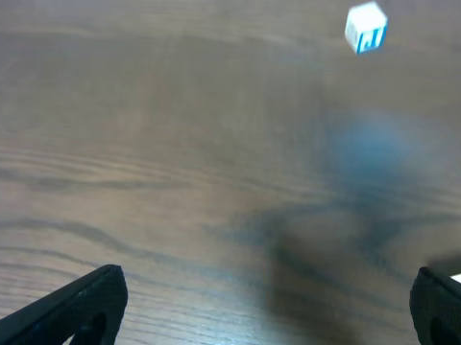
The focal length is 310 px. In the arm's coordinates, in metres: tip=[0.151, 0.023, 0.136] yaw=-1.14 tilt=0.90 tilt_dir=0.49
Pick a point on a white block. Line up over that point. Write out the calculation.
White block: pixel (366, 20)
Where the gripper would land: (278, 305)
Offset right in the picture ≈ 0.092 m
Offset up in the picture ≈ 0.262 m
Picture right, in the arm's axes = (cos(yaw), sin(yaw)) = (cos(-1.14), sin(-1.14)) = (0.418, -0.909)
Picture up, in the arm's axes = (-sin(yaw), cos(yaw)) = (0.909, 0.418)
Move = offset right × picture right + offset up × picture up = 0.092 × (0.418, -0.909) + 0.262 × (0.909, 0.418) = (0.277, 0.026) m
Target = tip + move = (0.151, 0.023) + (0.277, 0.026) = (0.428, 0.049) m
Length of the move = √(0.277² + 0.026²) = 0.278 m
Lined up already (within 0.02 m)? 0.278 ≥ 0.02, so no
